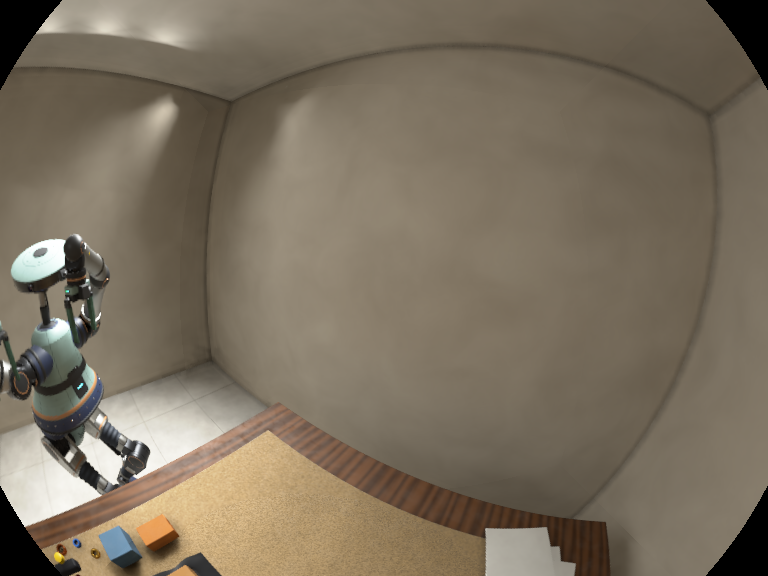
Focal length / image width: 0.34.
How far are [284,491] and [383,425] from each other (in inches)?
31.69

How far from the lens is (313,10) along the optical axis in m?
0.634

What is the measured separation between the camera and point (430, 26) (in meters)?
0.709

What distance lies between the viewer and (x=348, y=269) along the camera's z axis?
1239 millimetres

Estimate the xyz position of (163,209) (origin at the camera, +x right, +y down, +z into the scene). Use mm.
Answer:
(-1684, -600, 1420)

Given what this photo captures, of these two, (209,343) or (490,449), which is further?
(209,343)

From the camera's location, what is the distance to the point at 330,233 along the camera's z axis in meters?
1.258

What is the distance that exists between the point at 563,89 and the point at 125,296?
288.8 cm

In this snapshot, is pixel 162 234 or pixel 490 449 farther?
pixel 162 234

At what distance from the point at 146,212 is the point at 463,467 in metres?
2.655

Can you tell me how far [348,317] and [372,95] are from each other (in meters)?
1.131

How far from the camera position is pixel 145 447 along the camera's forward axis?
27.48 inches

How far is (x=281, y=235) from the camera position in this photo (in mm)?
1420

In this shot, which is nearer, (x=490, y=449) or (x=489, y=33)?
(x=489, y=33)

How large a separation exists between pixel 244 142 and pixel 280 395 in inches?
73.67

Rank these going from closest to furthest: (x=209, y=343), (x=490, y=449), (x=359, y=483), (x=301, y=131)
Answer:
(x=359, y=483) → (x=490, y=449) → (x=301, y=131) → (x=209, y=343)

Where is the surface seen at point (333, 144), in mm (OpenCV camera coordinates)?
(-259, -736, 1179)

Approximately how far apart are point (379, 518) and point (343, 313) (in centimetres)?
94.2

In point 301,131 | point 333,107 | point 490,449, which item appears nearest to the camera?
point 490,449

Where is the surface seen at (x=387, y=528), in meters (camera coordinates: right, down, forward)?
(0.010, 0.659, 0.498)

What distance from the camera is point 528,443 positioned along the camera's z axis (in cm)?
94.3

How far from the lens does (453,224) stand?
0.988m

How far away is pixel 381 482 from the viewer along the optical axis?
671 mm
